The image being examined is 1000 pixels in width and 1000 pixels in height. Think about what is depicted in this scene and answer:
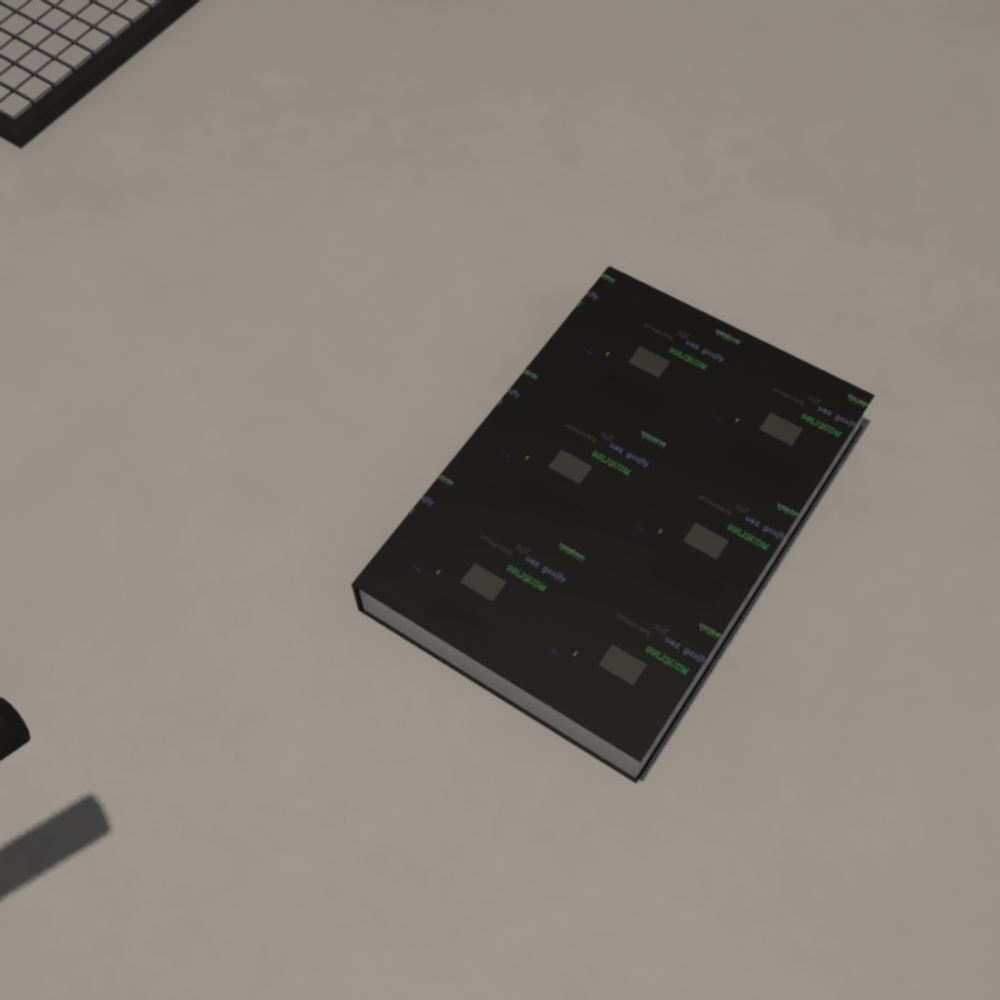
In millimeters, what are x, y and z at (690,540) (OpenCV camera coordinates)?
(98, 21, 667)

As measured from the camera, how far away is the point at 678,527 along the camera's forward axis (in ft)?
2.20

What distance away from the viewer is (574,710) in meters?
0.62

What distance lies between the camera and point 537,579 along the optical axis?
657mm

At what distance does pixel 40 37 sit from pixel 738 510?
0.59m

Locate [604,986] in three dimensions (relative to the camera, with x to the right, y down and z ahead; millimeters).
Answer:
(47, 220, 587)

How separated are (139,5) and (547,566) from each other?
1.746 ft

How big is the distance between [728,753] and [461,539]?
0.17m

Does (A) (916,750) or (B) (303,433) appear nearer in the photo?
(A) (916,750)

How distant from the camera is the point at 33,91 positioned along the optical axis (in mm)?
868

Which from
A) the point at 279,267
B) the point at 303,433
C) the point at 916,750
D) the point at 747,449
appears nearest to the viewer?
the point at 916,750

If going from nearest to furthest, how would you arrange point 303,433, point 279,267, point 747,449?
1. point 747,449
2. point 303,433
3. point 279,267

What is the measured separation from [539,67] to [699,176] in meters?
0.15

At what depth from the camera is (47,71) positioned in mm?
878

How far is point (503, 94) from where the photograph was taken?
0.88 meters

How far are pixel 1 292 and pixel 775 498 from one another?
1.594 ft

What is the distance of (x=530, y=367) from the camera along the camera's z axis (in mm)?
725

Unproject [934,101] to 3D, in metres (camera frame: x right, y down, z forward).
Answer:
(0.290, -0.266, 0.868)

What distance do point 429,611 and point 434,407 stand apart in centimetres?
14.9

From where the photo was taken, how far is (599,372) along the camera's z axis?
2.368 ft

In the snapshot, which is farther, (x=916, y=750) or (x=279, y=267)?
(x=279, y=267)

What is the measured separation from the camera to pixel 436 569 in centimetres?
66.2
